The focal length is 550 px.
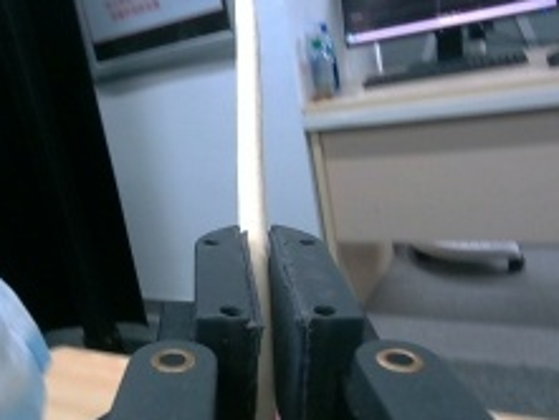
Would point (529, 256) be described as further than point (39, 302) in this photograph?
Yes

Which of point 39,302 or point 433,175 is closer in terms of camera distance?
point 433,175

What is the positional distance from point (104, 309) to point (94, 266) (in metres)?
0.16

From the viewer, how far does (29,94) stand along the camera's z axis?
4.903 feet

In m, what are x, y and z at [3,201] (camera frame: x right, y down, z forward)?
(-0.841, -0.028, 1.587)

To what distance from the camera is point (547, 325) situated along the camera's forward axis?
168.8cm

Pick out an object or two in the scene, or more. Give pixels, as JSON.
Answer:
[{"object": "chopstick", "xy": [251, 97]}]

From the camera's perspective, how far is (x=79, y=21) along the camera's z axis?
1.46 m

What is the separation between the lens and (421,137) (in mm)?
1479

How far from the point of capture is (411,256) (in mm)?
2258

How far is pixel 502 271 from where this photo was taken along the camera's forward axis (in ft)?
6.66

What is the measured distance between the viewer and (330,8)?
1738 mm

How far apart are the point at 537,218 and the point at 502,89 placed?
0.34 metres

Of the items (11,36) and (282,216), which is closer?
(11,36)

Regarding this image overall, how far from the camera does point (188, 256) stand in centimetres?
194.1

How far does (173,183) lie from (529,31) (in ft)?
4.12

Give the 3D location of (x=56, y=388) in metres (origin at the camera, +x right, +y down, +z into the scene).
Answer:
(-0.283, 0.227, 0.659)

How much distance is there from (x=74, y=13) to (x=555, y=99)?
1201 mm
